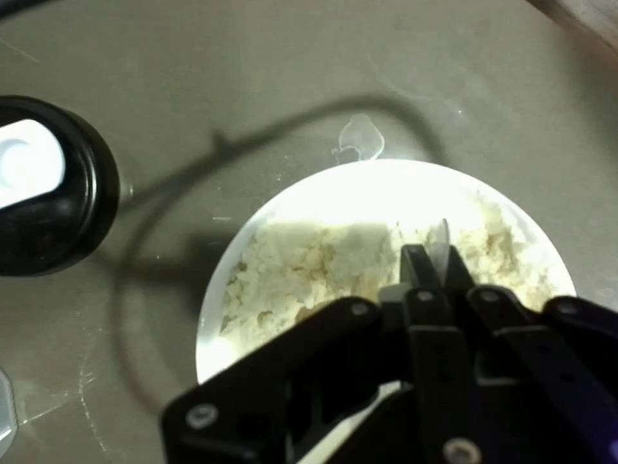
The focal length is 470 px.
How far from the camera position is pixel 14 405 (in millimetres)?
282

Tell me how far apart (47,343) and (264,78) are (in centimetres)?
19.4

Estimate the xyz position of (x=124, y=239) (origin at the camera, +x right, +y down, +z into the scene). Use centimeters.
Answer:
(-10.4, 0.4, 27.6)

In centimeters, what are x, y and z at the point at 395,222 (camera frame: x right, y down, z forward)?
(3.5, -0.4, 18.9)

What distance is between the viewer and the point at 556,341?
96 mm

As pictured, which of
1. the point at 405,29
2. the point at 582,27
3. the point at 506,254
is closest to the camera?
the point at 506,254

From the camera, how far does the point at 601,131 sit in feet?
0.836

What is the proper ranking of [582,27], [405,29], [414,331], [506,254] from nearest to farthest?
[414,331]
[506,254]
[405,29]
[582,27]

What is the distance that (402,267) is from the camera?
163mm

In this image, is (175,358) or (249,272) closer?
(249,272)

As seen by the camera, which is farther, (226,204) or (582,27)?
(582,27)

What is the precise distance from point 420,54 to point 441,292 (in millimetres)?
180

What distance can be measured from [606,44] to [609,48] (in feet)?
0.042

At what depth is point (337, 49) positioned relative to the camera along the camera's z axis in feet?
0.872

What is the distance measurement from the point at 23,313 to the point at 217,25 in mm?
196

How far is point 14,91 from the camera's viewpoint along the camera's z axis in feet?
0.919

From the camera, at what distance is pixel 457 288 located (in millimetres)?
135

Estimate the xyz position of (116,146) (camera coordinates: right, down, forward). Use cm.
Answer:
(-10.8, -4.8, 27.6)

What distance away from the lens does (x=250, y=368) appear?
0.325ft

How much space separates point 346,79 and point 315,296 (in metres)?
0.134

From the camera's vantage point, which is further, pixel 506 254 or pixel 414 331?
pixel 506 254

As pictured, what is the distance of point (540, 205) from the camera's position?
25.8 cm

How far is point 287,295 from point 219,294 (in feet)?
0.091
